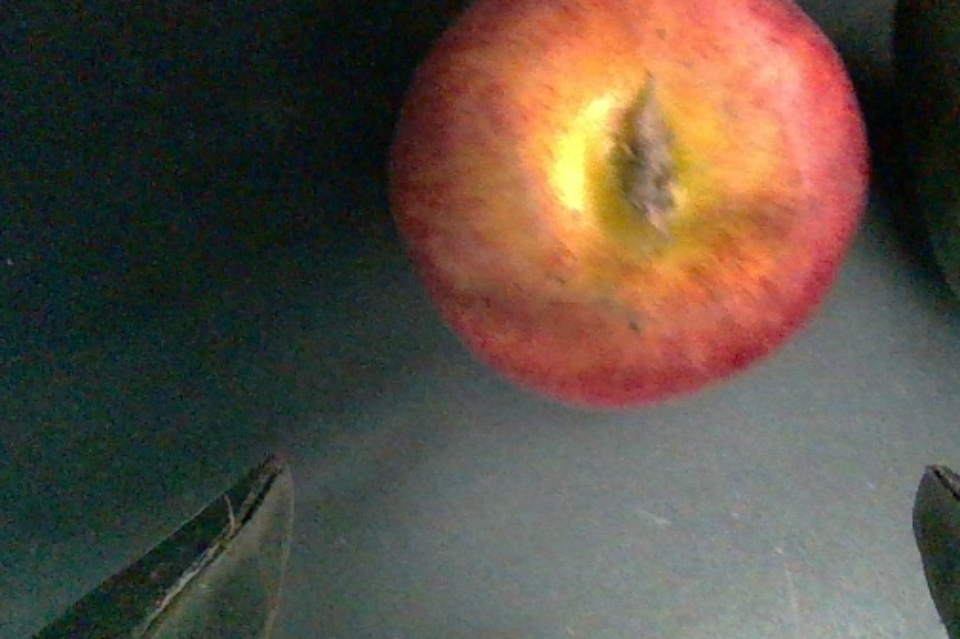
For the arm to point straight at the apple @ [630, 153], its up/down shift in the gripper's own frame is 4 cm up.
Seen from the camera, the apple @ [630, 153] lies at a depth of 10 cm.
